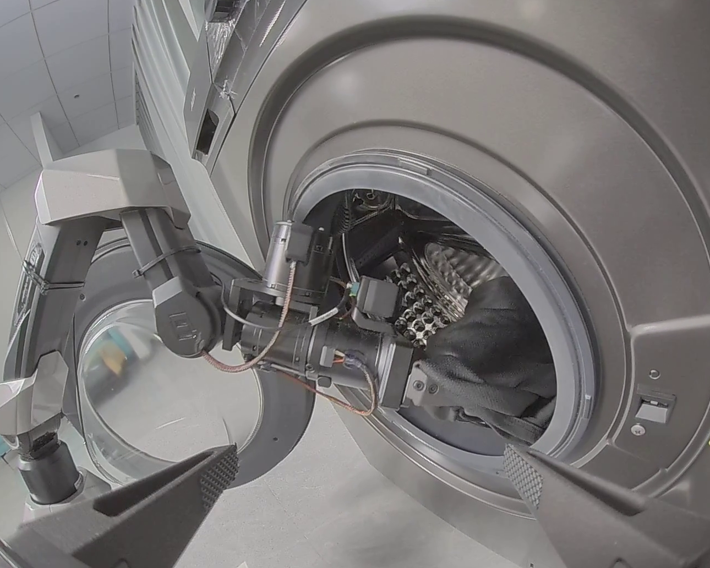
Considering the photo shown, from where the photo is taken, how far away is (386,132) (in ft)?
0.510

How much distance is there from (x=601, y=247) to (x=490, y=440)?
246mm

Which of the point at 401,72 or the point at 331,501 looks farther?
the point at 331,501

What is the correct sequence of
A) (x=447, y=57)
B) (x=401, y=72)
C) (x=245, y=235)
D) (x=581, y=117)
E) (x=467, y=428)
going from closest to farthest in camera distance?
(x=581, y=117) → (x=447, y=57) → (x=401, y=72) → (x=467, y=428) → (x=245, y=235)

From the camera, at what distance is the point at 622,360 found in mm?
105

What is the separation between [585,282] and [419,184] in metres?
0.097

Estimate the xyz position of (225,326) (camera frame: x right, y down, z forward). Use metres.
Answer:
(-0.104, 0.033, 0.216)

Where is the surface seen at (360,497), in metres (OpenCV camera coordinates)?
(0.009, 0.502, 0.569)

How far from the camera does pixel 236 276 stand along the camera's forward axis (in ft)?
1.195

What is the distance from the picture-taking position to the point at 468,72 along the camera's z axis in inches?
3.93

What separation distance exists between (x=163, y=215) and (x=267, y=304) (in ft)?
0.391

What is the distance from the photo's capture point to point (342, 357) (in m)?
0.214

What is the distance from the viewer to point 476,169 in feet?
0.420

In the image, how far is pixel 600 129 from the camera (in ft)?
0.242

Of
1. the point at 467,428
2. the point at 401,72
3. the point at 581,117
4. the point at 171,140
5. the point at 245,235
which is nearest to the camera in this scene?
the point at 581,117

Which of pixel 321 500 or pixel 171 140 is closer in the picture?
pixel 321 500

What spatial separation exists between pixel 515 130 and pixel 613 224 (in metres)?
0.055

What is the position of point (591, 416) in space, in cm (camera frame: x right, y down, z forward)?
(14.1, 7.7, 12.7)

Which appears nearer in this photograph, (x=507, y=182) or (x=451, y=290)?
(x=507, y=182)

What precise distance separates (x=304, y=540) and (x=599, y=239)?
2.498ft

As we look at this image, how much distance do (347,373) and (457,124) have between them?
0.181m

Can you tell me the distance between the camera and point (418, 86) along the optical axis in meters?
0.122

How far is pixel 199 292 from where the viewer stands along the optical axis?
0.677ft
